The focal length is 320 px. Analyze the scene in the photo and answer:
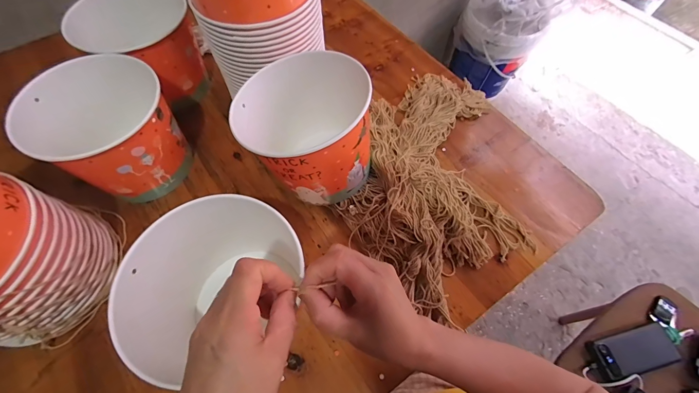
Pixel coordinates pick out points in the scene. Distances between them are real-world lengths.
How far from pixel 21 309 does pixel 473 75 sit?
1.445 meters

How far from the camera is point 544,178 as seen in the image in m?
0.476

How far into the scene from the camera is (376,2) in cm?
102.7

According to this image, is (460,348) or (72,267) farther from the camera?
(72,267)

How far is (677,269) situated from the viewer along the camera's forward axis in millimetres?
1077

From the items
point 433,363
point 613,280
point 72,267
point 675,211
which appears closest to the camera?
point 433,363

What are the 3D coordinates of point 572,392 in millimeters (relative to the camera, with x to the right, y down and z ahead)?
(224, 197, 320)

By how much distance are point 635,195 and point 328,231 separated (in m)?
1.357

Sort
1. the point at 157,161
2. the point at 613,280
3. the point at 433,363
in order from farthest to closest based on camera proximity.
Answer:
the point at 613,280 > the point at 157,161 > the point at 433,363

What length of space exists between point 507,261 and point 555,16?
3.497 ft

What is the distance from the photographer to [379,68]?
586mm

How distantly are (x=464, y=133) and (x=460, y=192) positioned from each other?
12.1 cm

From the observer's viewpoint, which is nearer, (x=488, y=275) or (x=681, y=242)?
(x=488, y=275)

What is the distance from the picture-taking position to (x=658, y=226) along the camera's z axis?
1.154 meters

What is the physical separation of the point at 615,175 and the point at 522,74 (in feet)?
1.948

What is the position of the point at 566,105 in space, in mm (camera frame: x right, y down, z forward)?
(971, -408, 1420)

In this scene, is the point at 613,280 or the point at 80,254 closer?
the point at 80,254

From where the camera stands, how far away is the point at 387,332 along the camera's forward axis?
0.255 m

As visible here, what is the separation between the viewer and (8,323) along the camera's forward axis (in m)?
0.312

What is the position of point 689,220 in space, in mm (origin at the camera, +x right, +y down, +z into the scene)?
(1259, 89, 1177)

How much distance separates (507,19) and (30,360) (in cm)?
140.4

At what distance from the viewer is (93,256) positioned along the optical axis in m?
0.379

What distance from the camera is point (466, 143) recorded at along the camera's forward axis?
507 mm
